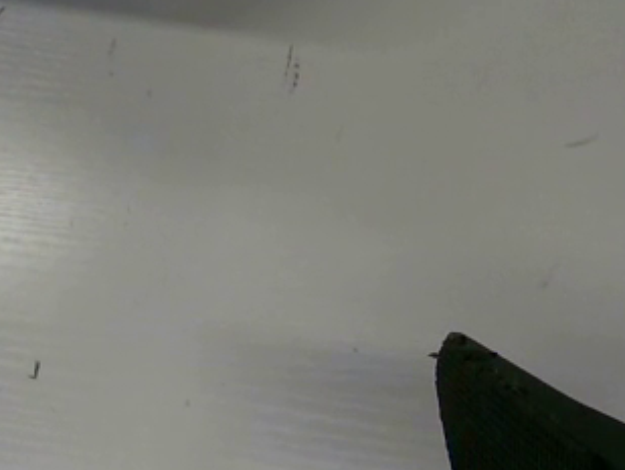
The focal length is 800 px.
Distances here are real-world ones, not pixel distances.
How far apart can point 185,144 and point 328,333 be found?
9.4 cm

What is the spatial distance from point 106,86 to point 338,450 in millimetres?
172

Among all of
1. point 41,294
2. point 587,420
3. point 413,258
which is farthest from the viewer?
point 413,258

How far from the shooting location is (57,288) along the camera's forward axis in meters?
0.304

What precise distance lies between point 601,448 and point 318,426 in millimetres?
232

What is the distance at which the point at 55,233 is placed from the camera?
30.4 centimetres

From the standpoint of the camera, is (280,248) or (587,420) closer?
(587,420)

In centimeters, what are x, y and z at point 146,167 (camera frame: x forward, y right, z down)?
(31.0, -6.6, -2.7)

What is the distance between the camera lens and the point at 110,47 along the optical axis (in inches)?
12.16

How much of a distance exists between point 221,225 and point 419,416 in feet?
0.361

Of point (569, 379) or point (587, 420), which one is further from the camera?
point (569, 379)

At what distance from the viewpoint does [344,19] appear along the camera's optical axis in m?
0.322

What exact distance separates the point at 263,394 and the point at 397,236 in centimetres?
8.2

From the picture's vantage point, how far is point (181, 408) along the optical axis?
1.016 ft

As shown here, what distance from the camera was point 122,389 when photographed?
1.007 ft

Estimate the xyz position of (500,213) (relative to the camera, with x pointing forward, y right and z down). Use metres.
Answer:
(0.329, 0.075, -0.009)

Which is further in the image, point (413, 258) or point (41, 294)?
point (413, 258)

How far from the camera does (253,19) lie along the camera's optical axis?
31.7 centimetres

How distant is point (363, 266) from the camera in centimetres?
32.1

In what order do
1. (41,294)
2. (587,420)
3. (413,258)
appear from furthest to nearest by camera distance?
(413,258)
(41,294)
(587,420)

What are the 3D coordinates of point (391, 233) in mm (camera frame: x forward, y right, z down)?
(323, 31, 0)

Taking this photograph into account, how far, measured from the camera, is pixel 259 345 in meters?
0.315

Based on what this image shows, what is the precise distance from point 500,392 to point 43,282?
23.0cm
